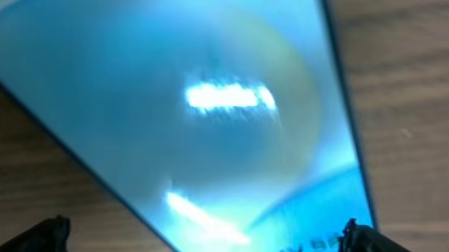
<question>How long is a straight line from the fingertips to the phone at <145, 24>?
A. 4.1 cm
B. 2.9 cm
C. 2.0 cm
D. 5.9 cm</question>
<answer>D. 5.9 cm</answer>
